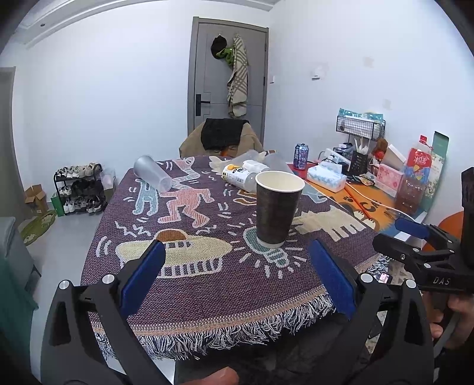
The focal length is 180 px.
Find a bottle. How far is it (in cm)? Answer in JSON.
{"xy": [239, 177], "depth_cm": 55.9}
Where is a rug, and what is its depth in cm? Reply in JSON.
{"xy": [222, 290], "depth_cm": 25.5}
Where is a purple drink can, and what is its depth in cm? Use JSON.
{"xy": [300, 159], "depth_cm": 79.3}
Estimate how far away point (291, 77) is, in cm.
144.4
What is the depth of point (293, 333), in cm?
20.7
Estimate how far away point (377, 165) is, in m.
0.717
